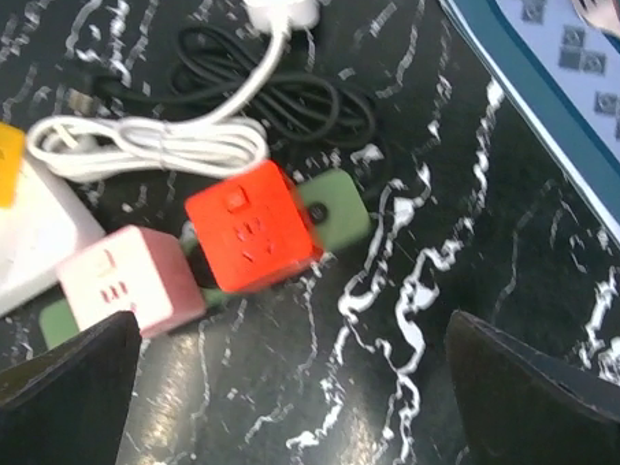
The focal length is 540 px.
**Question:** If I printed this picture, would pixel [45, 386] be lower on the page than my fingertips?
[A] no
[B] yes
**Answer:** B

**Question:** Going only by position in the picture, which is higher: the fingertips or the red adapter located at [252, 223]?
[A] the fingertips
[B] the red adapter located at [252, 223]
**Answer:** B

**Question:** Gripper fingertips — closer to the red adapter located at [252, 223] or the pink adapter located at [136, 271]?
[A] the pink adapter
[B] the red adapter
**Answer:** B

